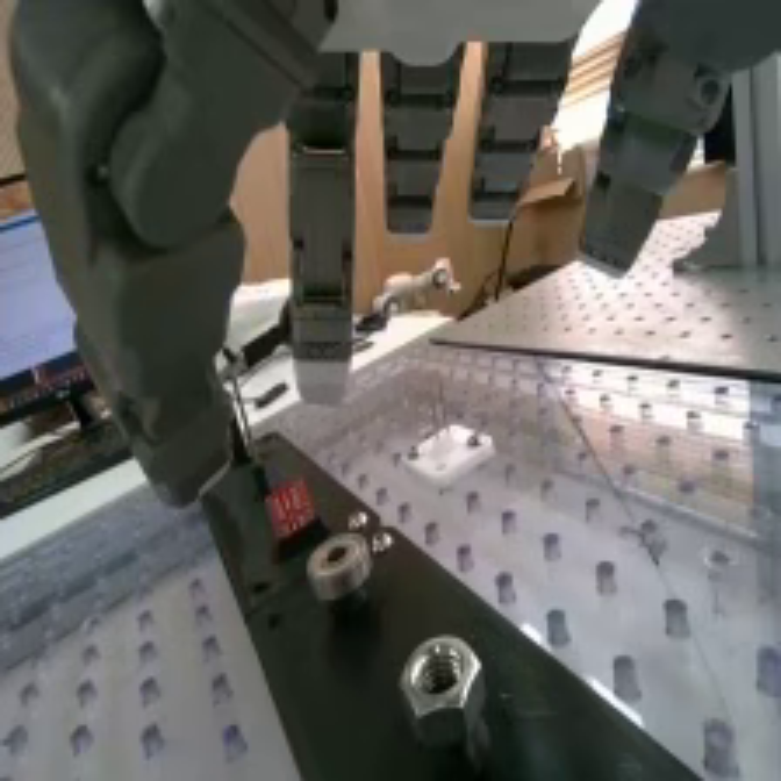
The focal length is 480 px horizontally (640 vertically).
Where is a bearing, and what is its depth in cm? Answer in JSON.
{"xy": [343, 566], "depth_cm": 16.6}
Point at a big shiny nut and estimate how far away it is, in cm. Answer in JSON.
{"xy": [441, 671], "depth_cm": 12.0}
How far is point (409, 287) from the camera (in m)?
2.693
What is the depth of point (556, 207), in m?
2.860
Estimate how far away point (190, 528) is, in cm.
29.8
